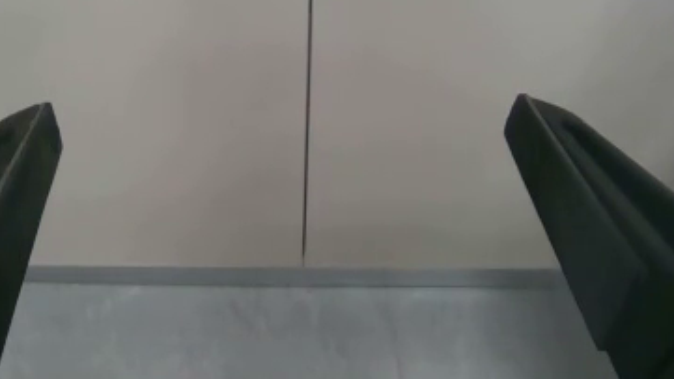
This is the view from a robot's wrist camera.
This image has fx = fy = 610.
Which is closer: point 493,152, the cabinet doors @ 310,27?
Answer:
the cabinet doors @ 310,27
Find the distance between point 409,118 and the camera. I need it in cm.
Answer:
roughly 59.7 centimetres
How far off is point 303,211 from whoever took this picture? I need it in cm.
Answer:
roughly 68.8 centimetres
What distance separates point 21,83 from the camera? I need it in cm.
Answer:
roughly 52.5 centimetres
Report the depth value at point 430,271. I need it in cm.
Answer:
roughly 78.4 centimetres
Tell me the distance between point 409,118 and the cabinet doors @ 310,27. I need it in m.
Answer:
roughly 0.141 metres
